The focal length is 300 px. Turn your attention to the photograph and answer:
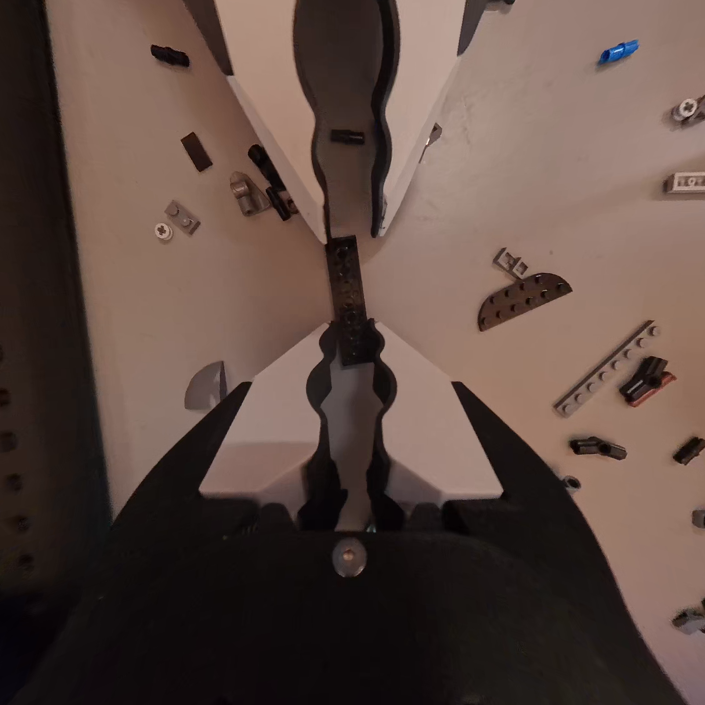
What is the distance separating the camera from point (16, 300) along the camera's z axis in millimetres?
140

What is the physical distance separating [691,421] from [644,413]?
24 millimetres

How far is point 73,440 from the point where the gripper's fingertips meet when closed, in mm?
159

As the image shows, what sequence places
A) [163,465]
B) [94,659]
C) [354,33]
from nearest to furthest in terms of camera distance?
[94,659] < [163,465] < [354,33]

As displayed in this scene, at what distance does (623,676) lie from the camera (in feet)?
0.128

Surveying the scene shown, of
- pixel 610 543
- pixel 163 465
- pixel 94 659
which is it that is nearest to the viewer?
pixel 94 659

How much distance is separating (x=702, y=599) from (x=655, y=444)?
0.094 m

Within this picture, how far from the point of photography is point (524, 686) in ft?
0.123

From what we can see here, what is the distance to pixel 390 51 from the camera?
0.091 metres

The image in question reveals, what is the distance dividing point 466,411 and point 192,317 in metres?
0.145

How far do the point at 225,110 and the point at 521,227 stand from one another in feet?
0.522

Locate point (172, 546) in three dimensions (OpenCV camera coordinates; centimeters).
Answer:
(-3.3, 3.5, 5.4)

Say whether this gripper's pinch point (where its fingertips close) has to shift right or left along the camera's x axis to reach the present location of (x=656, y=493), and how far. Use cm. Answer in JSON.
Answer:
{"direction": "right", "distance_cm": 16.3}

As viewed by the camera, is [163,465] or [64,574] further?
[64,574]

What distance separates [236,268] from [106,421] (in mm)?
114

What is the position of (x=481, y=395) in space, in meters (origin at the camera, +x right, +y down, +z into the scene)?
(0.069, 0.023, 0.158)

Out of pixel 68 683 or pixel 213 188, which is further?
pixel 213 188

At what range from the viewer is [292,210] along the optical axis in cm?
14.9

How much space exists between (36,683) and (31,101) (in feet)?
0.718

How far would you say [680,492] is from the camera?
0.159 m

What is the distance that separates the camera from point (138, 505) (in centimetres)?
6.0

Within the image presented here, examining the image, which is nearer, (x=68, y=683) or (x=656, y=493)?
(x=68, y=683)

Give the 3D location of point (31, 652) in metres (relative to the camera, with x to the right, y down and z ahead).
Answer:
(-0.166, 0.155, 0.153)

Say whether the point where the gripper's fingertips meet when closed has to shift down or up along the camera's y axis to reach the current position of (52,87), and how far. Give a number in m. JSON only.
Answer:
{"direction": "up", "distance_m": 0.117}

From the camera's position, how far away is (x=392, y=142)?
0.345 feet

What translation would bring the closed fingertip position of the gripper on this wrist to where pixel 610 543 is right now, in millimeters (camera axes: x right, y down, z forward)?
(142, 121, 11)

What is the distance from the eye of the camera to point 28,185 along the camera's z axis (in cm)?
14.0
